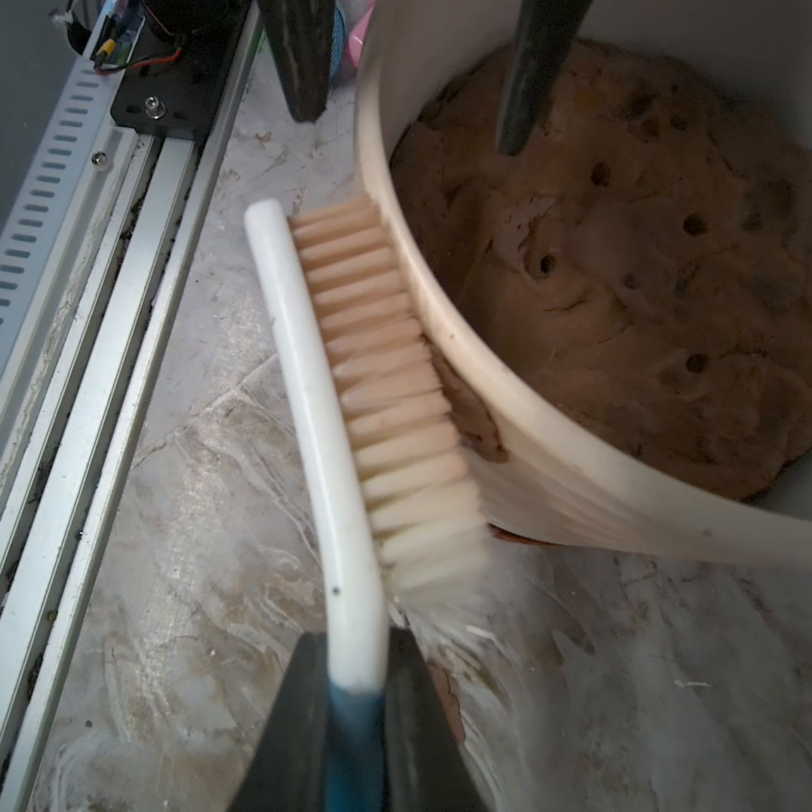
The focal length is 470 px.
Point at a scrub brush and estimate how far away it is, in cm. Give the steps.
Location: (402, 531)
Edge pixels: (312, 507), (475, 485)
Apparent size = √((475 − 312)² + (507 − 485)²) = 164 px
Physical size ≈ 3.0 cm
Distance from the camera = focal length × physical size / apparent size = 470 × 3.0 / 164 = 8.6 cm
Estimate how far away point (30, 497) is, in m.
0.271
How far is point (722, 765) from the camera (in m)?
0.219
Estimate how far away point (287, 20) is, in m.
0.093
